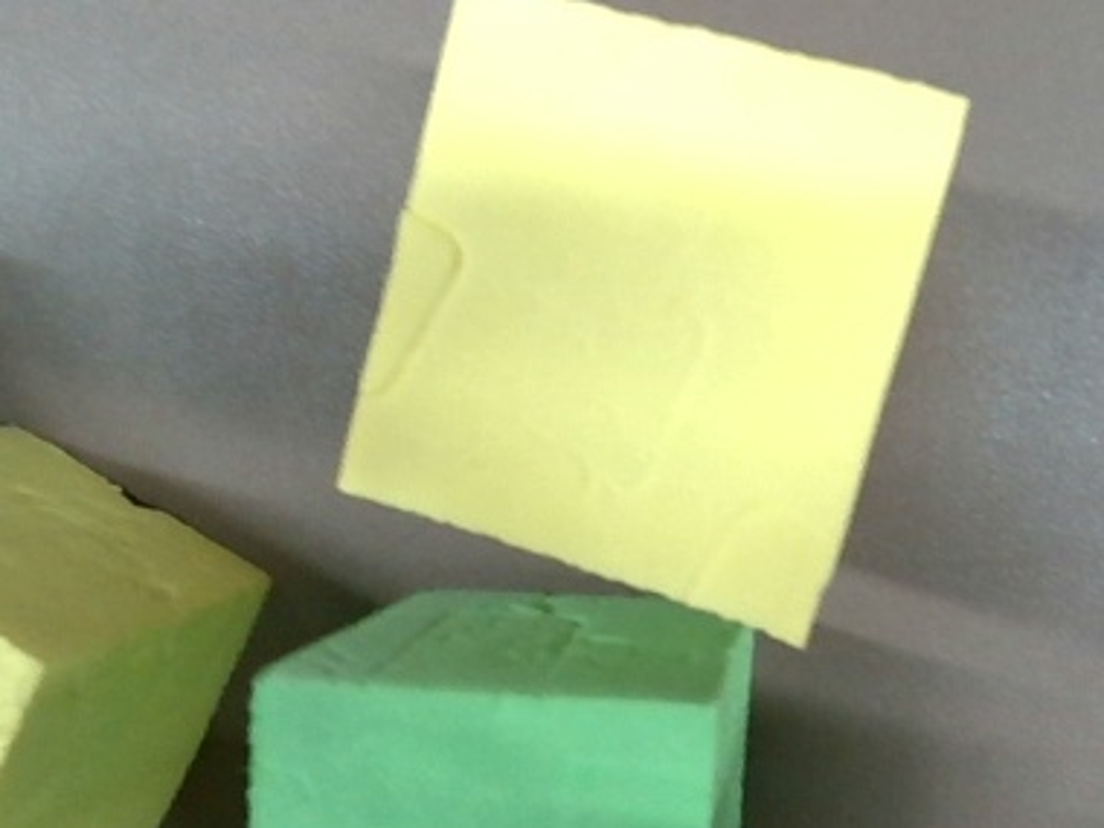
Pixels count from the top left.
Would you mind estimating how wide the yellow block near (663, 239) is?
0.059 m.
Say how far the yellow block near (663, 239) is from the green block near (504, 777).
0.067 m.
